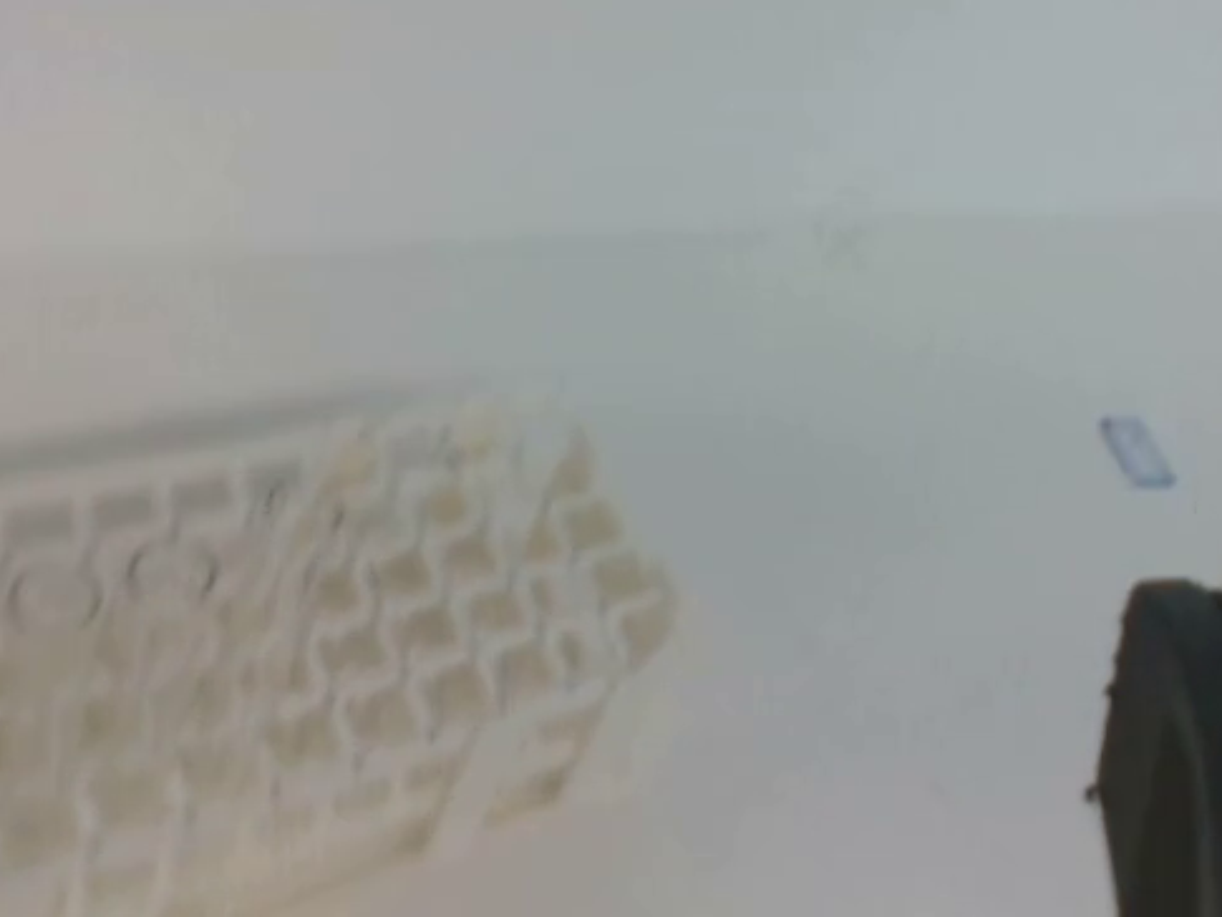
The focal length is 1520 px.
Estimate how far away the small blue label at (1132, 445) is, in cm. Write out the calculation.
True size ≈ 4.0 cm
Edges: (1115, 417), (1158, 488)
Size in the image = √((1158 - 1115)² + (488 - 417)²) = 83 px
Depth = focal length × true size / size in the image = 1520 × 4.0 / 83 = 73.3 cm
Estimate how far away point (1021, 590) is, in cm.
59.5
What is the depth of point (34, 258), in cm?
53.3
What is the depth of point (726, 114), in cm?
61.6
